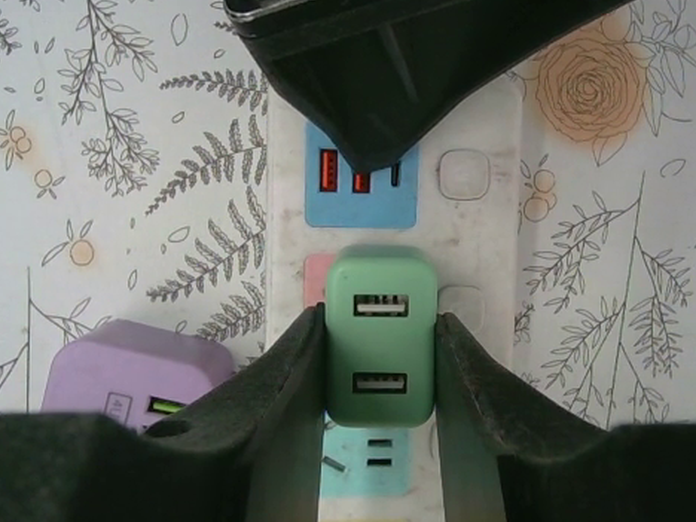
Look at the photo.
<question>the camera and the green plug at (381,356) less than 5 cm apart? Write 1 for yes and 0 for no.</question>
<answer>0</answer>
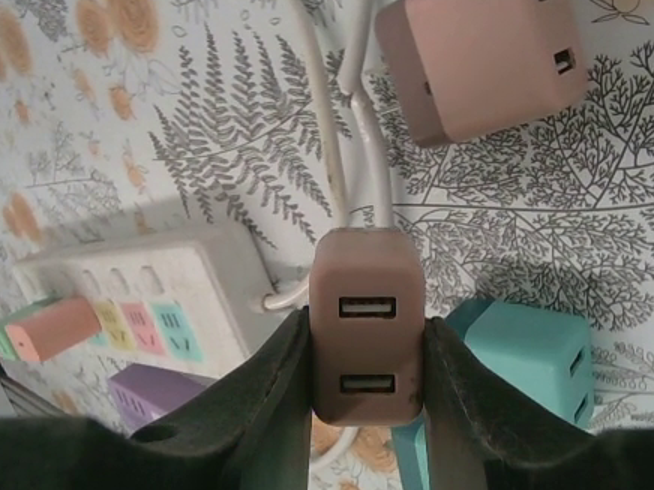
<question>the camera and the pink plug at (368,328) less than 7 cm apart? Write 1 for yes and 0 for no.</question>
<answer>0</answer>
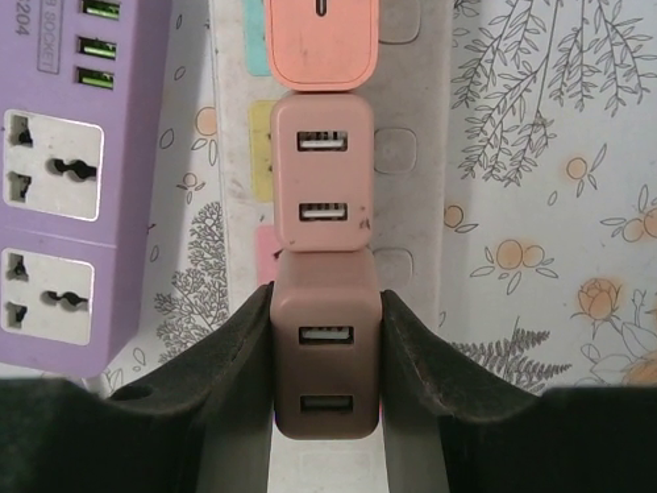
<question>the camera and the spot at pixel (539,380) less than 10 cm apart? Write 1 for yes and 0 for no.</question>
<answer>0</answer>
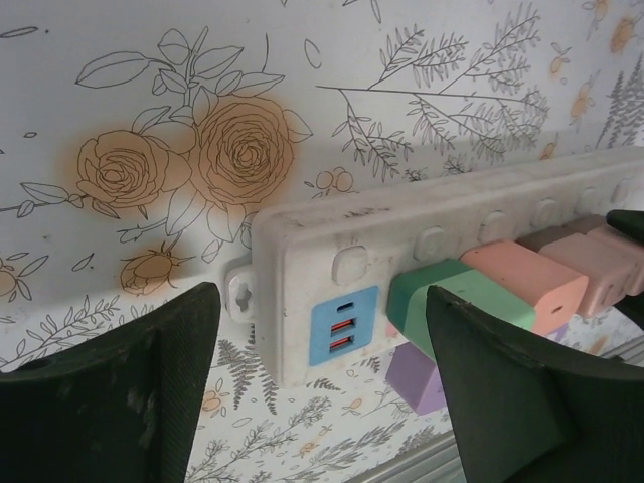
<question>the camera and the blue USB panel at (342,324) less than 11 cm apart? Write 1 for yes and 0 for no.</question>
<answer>0</answer>
